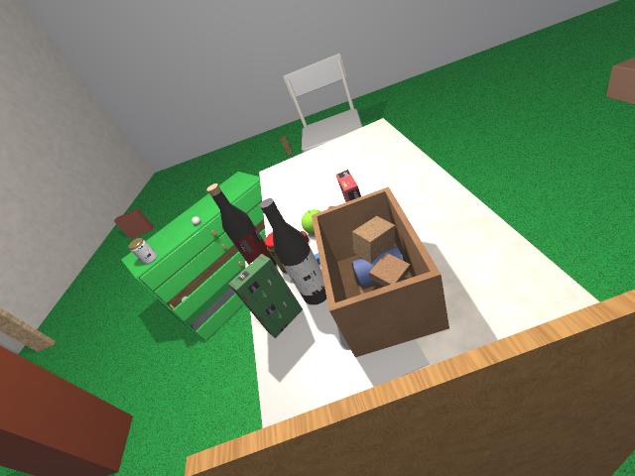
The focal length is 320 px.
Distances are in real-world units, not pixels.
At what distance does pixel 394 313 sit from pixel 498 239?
0.362m

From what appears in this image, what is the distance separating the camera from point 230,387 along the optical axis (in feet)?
5.146

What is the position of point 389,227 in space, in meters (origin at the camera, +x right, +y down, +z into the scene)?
(0.166, -0.024, 0.738)

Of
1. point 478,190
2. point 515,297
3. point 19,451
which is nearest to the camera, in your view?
point 515,297

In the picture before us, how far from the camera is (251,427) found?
138.6 cm

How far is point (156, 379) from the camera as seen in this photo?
5.800ft

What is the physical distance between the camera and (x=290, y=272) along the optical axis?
2.406 ft

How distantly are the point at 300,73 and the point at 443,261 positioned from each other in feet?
6.410

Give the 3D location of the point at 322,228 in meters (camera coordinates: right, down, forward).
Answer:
(0.014, -0.024, 0.808)

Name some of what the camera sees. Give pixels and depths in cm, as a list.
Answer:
- box [266,295]: 71.2 cm
- bottle [239,227]: 84.4 cm

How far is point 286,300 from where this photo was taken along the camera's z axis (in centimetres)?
75.9

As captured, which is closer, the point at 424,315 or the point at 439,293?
the point at 439,293

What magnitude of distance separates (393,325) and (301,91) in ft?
6.964

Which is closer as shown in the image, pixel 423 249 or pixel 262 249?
pixel 423 249

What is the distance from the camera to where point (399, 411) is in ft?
1.104

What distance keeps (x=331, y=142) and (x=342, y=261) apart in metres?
0.781

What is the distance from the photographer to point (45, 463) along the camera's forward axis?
128.8 cm

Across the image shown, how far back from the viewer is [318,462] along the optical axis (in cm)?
38.1
